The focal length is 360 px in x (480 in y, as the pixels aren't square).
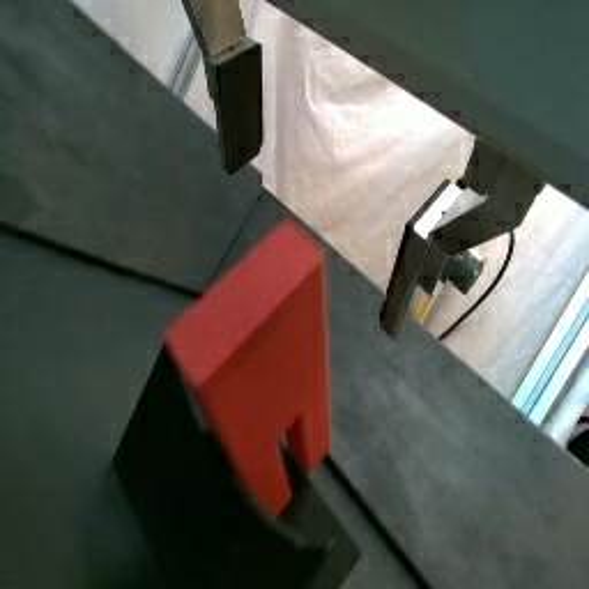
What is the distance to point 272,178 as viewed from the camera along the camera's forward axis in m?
0.697

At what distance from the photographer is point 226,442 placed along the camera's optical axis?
15.5 cm

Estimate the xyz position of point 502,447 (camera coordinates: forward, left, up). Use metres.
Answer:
(0.386, -0.233, -0.122)

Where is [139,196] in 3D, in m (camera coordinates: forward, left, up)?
(0.429, 0.177, 0.090)

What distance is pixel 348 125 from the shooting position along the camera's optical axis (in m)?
0.646

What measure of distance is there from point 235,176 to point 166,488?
0.464 m

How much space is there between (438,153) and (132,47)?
776 millimetres

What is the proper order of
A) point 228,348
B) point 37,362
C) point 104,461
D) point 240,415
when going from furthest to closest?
1. point 37,362
2. point 104,461
3. point 240,415
4. point 228,348

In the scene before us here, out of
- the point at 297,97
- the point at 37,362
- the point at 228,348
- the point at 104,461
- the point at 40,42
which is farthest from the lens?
the point at 297,97

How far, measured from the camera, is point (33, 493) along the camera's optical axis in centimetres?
16.9

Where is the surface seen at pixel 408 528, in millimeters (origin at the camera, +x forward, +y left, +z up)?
(341, -115, -165)

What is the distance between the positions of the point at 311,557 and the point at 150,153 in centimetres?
41.5

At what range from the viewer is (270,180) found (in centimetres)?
69.8

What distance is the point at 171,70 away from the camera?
37.22 inches

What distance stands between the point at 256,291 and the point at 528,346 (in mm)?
498

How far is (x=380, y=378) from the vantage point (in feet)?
1.422

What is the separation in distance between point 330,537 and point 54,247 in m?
0.317

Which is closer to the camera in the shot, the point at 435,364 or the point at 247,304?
the point at 247,304

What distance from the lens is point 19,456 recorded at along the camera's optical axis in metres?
0.178

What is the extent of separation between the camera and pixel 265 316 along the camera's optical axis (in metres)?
0.134

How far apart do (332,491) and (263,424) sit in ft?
0.697

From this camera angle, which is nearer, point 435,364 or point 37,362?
point 37,362

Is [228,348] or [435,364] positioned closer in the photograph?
[228,348]
